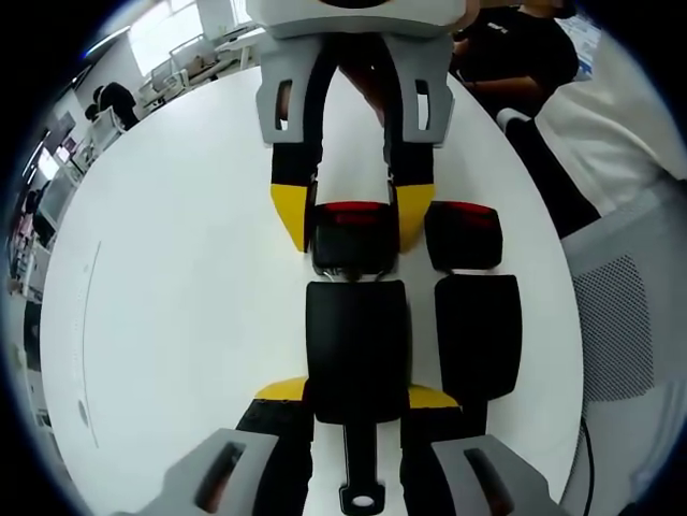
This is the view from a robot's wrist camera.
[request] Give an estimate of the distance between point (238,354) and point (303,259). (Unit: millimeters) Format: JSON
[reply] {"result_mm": 77}
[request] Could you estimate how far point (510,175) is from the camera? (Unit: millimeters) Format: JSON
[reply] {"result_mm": 186}
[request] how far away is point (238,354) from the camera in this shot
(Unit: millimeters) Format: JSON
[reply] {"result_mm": 128}
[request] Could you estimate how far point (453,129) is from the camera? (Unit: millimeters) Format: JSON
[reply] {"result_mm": 206}
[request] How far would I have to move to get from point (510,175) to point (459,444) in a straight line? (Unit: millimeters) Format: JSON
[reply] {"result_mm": 251}
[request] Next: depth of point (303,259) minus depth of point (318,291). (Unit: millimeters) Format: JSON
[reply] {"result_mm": 45}
